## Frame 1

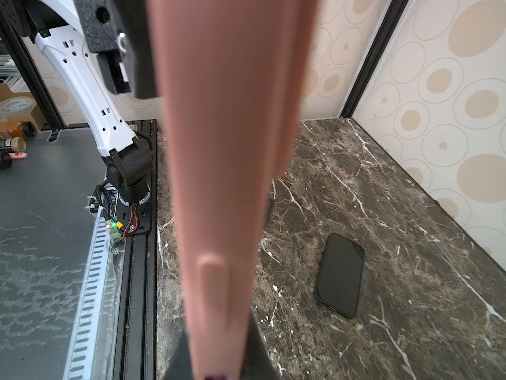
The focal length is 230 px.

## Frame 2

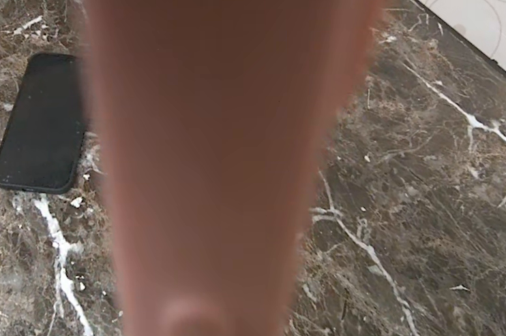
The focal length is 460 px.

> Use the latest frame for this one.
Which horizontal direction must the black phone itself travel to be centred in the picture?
Right
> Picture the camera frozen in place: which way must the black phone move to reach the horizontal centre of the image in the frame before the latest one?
Left
